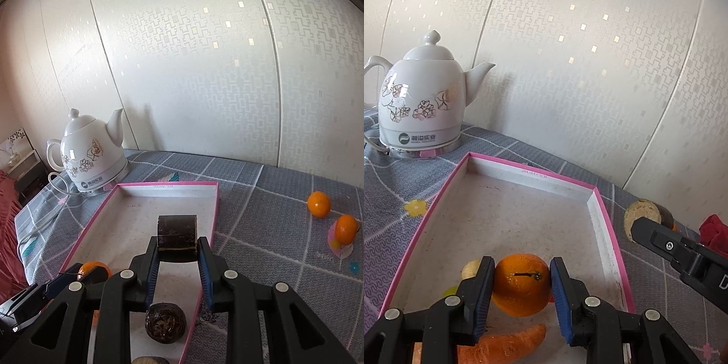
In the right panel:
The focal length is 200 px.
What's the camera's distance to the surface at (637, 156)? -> 38.2 centimetres
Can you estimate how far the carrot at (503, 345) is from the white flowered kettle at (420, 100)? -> 28.8 centimetres
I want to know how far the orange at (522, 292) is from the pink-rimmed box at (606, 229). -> 15.9 centimetres
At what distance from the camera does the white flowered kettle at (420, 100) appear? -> 22.2 centimetres
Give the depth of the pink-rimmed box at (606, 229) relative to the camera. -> 23.1 centimetres
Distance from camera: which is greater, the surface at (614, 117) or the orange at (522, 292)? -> The surface at (614, 117)
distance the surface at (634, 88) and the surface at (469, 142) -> 32.2 centimetres
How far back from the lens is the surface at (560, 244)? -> 21.8 centimetres
